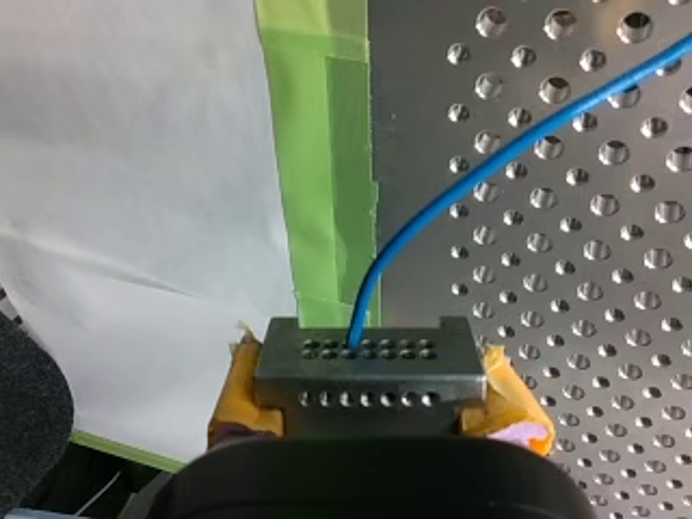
Operator: Distance between the surface at (128, 37) and the surface at (336, 303) please
Use m. Return JSON.
Robot: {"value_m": 0.144}
Operator: What's the camera depth reading for the surface at (336, 303), in m? Return JSON.
Robot: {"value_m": 0.309}
Operator: Determine whether the surface at (180, 128) is located at a distance greater than 0.7 m from the camera. Return JSON.
Robot: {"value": false}
Operator: Along the camera's viewing axis, how much farther is the surface at (602, 314) than the surface at (550, 29), in m? Return JSON.
Robot: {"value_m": 0.060}
